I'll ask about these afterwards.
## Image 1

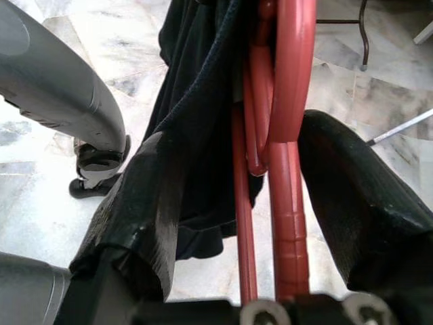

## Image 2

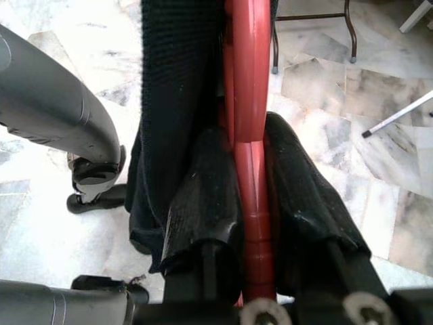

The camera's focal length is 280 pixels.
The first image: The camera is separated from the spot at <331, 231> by 7.3 cm.
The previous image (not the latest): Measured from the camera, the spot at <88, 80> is 31.6 cm away.
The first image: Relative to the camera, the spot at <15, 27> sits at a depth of 24.1 cm.
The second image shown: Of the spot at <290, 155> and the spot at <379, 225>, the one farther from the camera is the spot at <379, 225>.
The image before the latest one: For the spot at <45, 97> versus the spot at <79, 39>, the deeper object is the spot at <79, 39>.
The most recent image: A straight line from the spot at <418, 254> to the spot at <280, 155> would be 117.2 cm long.
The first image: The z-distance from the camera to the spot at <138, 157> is 7.0 cm.
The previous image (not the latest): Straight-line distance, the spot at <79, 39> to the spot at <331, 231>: 121.3 cm.
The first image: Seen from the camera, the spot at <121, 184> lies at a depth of 6.4 cm.
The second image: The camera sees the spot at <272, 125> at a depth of 7.7 cm.
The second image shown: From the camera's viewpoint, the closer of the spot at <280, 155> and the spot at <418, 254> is the spot at <280, 155>.
